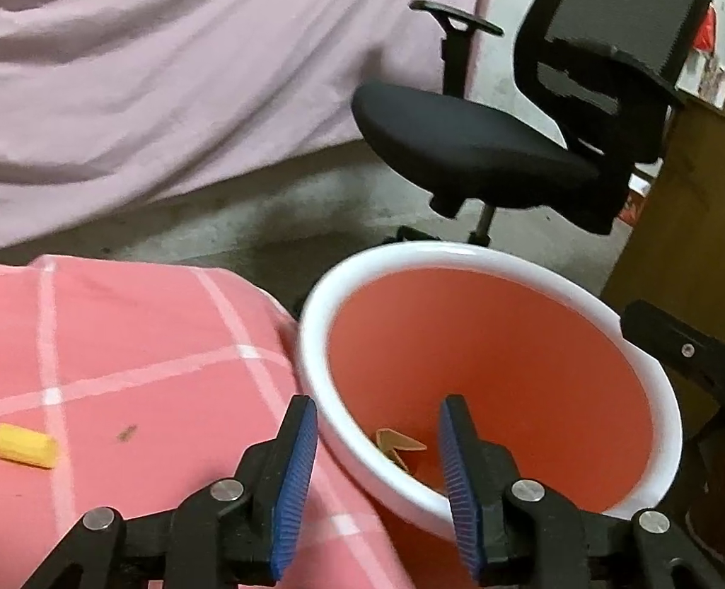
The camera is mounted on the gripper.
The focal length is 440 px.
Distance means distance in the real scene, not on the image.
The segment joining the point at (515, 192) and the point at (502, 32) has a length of 556mm.
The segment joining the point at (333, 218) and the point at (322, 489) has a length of 1160mm.
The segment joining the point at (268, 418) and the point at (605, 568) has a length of 157mm.
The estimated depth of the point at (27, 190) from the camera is 666mm.
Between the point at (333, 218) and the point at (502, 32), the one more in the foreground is the point at (502, 32).
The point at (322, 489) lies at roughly 168mm from the camera.
